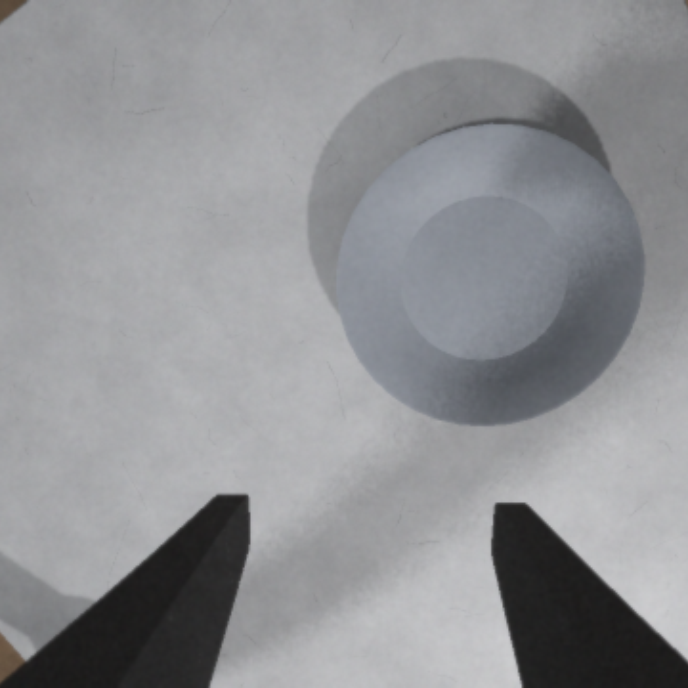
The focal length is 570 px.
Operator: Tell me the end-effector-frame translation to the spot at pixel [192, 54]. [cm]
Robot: 12.0 centimeters left, 15.7 centimeters up and 29.5 centimeters forward to reach the spot at pixel [192, 54].
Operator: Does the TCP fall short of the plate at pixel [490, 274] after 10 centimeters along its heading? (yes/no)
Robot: Yes.
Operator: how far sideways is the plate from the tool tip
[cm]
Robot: Close to 7.8 centimeters right.
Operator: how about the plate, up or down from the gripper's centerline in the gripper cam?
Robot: It's up.
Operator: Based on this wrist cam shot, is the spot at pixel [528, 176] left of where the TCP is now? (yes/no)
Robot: No.
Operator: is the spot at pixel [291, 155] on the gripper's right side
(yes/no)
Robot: No.
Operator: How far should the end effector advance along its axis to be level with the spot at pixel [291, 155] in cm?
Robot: That'd be 29.5 centimeters.
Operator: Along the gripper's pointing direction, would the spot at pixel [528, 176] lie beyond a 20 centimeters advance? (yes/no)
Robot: Yes.
